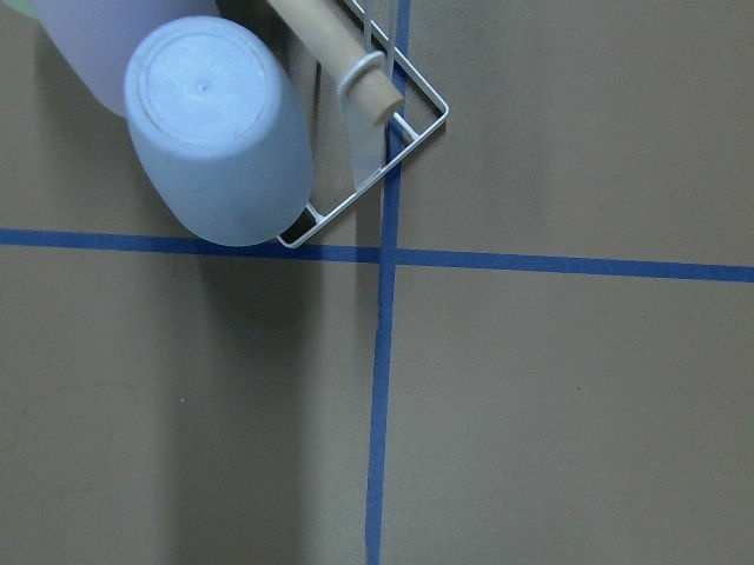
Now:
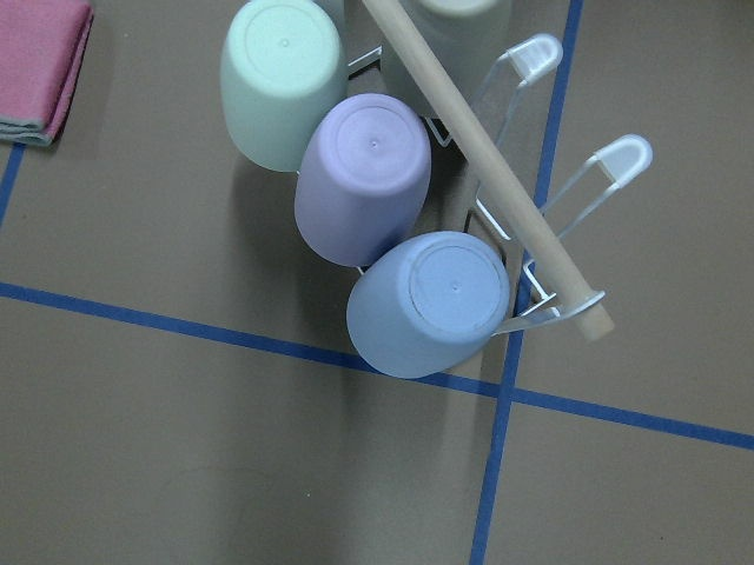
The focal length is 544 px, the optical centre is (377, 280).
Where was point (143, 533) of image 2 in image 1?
[9, 468]
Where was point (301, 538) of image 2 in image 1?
[182, 447]
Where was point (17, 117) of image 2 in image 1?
out of view
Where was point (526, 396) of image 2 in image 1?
[411, 255]
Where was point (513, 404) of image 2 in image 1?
[397, 267]
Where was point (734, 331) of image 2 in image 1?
[643, 145]
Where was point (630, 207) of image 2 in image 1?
[509, 17]
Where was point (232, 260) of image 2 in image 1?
[51, 152]
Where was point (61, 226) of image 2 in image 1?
out of view
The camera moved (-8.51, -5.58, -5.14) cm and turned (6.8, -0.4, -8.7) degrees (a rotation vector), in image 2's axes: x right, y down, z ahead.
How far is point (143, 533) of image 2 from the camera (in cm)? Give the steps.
Match in image 1: (9, 468)
Lens distortion: small
Corrected for the turn = (9, 468) rotated by (-6.8, 0.4, 8.7) degrees = (-31, 481)
Parallax in x = -31 - 143 = -174 px
Pixels from centre = -31 - 377 = -408 px
Depth = (focal length * move right - pixels from centre * move ahead) / parallax = (544 * (-8.51) - (-408) * (-5.14)) / (-174) = (-4629.44 - 2097.12) / (-174) = -6726.56 / (-174) = 38.7 cm
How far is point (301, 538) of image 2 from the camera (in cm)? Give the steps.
Match in image 1: (182, 447)
Lens distortion: small
Corrected for the turn = (182, 447) rotated by (-6.8, 0.4, 8.7) degrees = (149, 487)
Parallax in x = 149 - 301 = -152 px
Pixels from centre = 149 - 377 = -228 px
Depth = (focal length * move right - pixels from centre * move ahead) / parallax = (544 * (-8.51) - (-228) * (-5.14)) / (-152) = (-4629.44 - 1171.92) / (-152) = -5801.36 / (-152) = 38.2 cm
